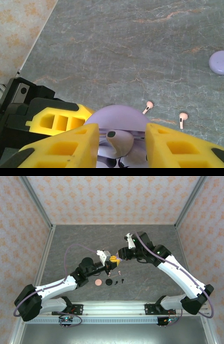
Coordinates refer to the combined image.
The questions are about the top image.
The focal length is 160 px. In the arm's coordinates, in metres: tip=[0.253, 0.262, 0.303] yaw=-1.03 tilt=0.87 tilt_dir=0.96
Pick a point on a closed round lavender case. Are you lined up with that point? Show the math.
Closed round lavender case: pixel (223, 62)
Spot straight below the gripper: (124, 130)
Gap right in the picture ≈ 0.093 m
Gap up in the picture ≈ 0.116 m
Picture right, in the arm's axes = (cos(yaw), sin(yaw)) = (cos(-1.03), sin(-1.03)) = (0.515, -0.857)
Picture up, in the arm's axes = (-sin(yaw), cos(yaw)) = (0.857, 0.515)
Move = gap right × picture right + gap up × picture up = 0.093 × (0.515, -0.857) + 0.116 × (0.857, 0.515) = (0.147, -0.020) m
Goal = tip + move = (0.253, 0.262) + (0.147, -0.020) = (0.400, 0.242) m
Distance to move = √(0.147² + (-0.020)²) = 0.148 m
Lined up (within 0.02 m)? 0.148 ≥ 0.02, so no
